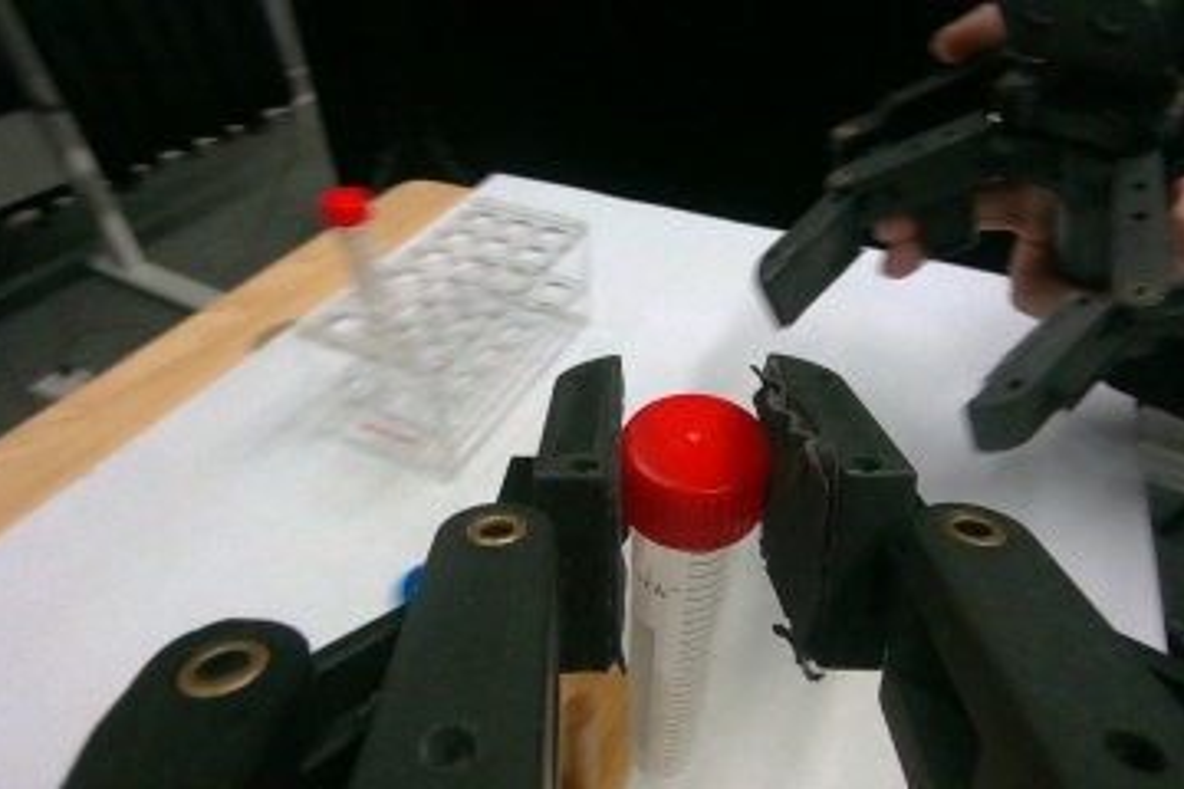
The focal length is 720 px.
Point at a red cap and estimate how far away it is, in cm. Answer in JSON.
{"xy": [695, 448], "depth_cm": 9.4}
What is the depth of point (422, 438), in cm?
37.8
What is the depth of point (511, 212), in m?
0.427
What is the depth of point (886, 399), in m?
0.412
